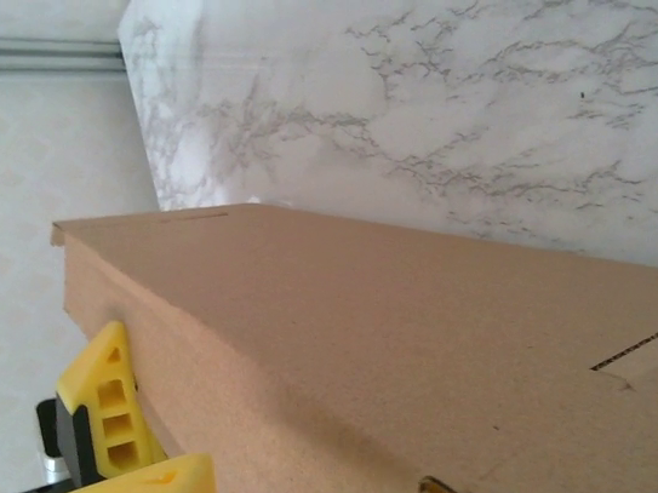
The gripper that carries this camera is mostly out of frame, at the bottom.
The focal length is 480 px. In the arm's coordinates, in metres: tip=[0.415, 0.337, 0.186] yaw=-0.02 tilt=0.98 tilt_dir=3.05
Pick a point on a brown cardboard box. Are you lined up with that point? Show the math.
Brown cardboard box: pixel (347, 360)
Spot straight below the gripper: (299, 478)
Offset right in the picture ≈ -0.009 m, ignoring height (the point only appears right of the landing spot because of the viewpoint)
Offset up in the picture ≈ 0.016 m
Picture right, in the arm's axes = (cos(yaw), sin(yaw)) = (cos(-0.02), sin(-0.02)) = (1.000, -0.020)
Picture up, in the arm's axes = (-sin(yaw), cos(yaw)) = (0.020, 1.000)
Move = offset right · picture right + offset up · picture up = -0.009 · (1.000, -0.020) + 0.016 · (0.020, 1.000) = (-0.009, 0.016) m
Goal = tip + move = (0.415, 0.337) + (-0.009, 0.016) = (0.406, 0.353) m
Length of the move = √((-0.009)² + 0.016²) = 0.018 m
Lined up (within 0.02 m)? 0.018 < 0.02, so yes
